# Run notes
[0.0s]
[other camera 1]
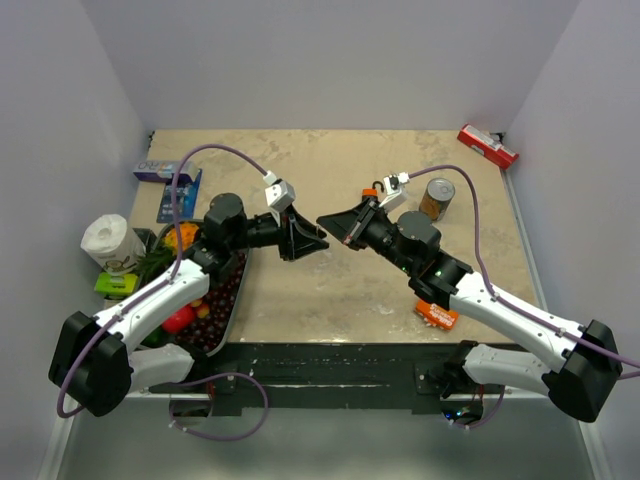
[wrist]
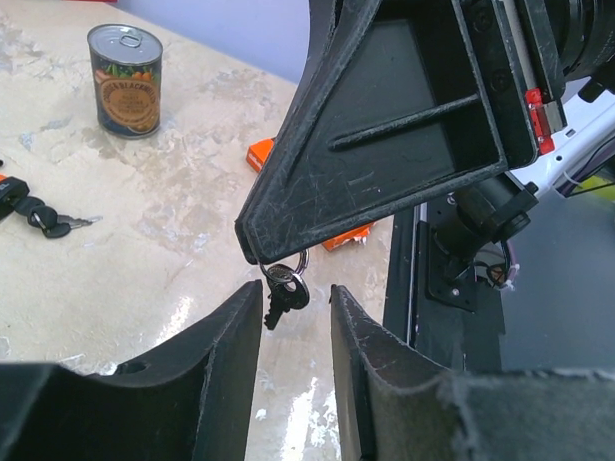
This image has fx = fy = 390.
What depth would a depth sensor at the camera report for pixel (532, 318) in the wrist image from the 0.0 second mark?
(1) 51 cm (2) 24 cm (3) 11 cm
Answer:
(1)
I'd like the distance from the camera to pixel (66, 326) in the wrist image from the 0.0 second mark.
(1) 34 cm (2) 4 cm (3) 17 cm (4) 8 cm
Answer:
(1)
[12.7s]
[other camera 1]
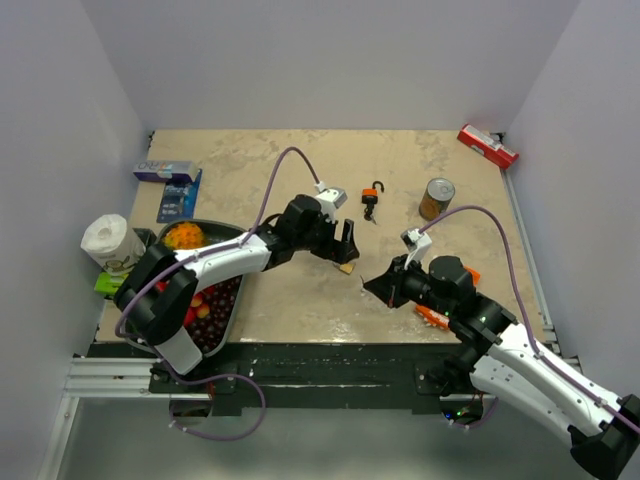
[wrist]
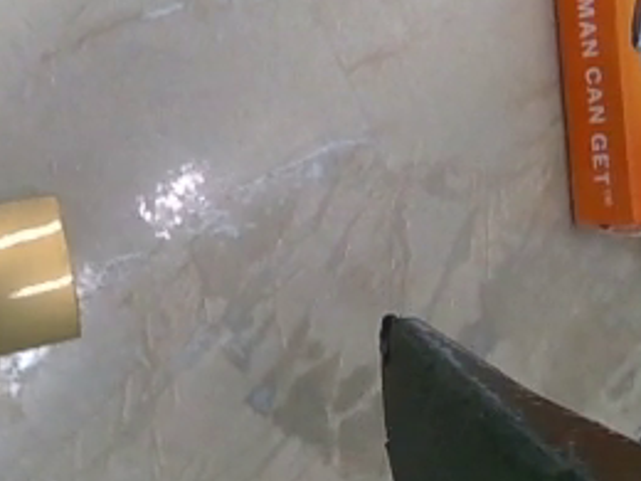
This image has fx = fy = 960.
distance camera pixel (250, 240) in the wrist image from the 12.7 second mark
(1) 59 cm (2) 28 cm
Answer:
(2)
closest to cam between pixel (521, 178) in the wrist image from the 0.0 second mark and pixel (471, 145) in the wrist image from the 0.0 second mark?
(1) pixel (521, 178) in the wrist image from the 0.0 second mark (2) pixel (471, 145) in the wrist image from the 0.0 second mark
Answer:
(2)
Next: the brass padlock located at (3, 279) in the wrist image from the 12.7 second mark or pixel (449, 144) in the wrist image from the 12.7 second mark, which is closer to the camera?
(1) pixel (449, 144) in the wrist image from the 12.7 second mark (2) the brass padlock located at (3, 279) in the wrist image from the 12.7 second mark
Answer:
(2)
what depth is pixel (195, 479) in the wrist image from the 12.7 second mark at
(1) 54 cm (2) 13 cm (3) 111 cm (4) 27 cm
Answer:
(4)
